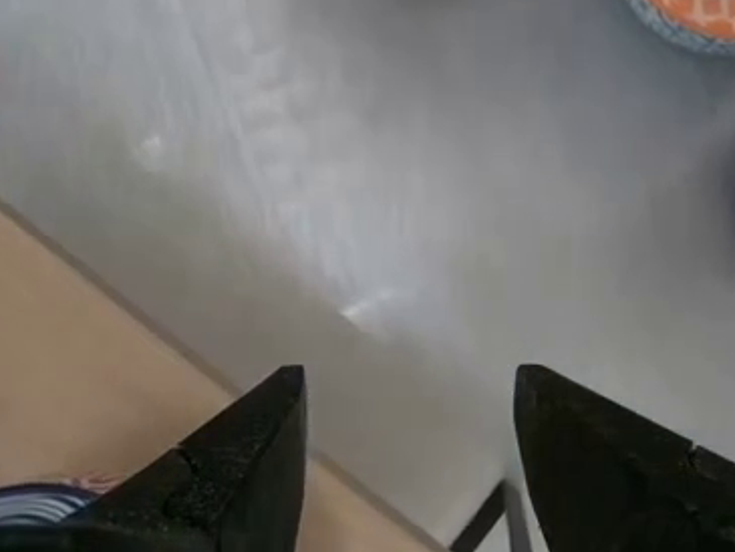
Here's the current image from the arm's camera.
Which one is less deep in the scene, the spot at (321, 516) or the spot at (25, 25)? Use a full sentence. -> For the spot at (321, 516) versus the spot at (25, 25), closer to the camera is the spot at (321, 516).
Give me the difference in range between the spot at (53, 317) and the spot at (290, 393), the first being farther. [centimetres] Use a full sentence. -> The extra depth of the spot at (53, 317) over the spot at (290, 393) is 14.1 centimeters.
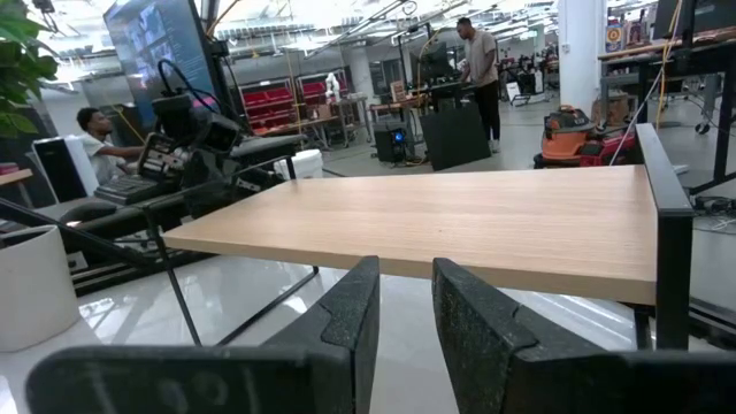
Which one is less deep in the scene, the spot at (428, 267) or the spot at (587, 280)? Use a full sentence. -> For the spot at (428, 267) versus the spot at (587, 280), closer to the camera is the spot at (587, 280).
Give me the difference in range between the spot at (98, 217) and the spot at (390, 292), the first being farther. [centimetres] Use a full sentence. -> The extra depth of the spot at (98, 217) over the spot at (390, 292) is 42.7 centimeters.
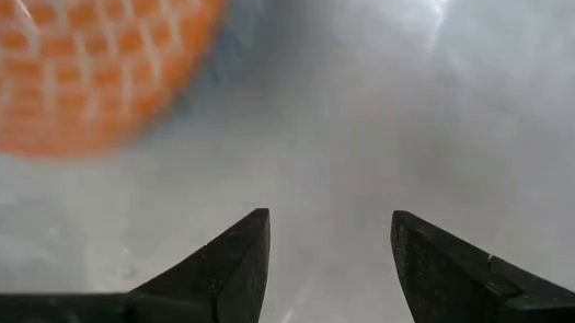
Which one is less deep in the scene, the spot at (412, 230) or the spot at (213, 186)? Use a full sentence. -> For the spot at (412, 230) versus the spot at (213, 186), closer to the camera is the spot at (412, 230).
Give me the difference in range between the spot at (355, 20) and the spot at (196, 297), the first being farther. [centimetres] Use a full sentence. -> The extra depth of the spot at (355, 20) over the spot at (196, 297) is 6.2 centimeters.
